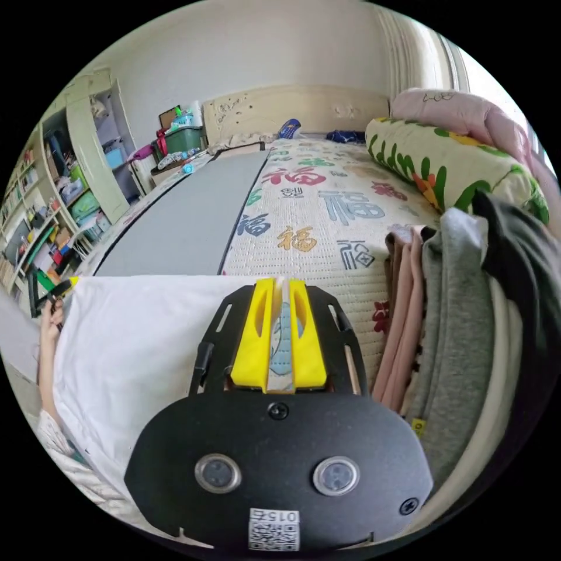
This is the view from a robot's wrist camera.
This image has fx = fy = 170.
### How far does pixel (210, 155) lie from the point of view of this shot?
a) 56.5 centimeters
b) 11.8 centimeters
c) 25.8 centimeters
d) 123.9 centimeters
d) 123.9 centimeters

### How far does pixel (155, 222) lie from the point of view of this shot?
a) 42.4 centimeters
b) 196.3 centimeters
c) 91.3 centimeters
a) 42.4 centimeters

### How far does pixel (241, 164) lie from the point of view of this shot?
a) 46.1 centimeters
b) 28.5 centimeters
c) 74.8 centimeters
c) 74.8 centimeters

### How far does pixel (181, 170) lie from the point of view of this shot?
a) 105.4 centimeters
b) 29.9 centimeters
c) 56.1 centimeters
a) 105.4 centimeters

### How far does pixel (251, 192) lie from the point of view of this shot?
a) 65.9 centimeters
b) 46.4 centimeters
b) 46.4 centimeters

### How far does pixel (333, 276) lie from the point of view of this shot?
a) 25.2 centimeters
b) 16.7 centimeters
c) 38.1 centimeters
a) 25.2 centimeters

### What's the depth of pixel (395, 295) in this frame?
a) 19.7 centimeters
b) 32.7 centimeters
a) 19.7 centimeters

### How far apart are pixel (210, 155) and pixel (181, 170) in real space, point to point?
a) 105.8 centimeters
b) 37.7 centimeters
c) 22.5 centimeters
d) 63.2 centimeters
b) 37.7 centimeters

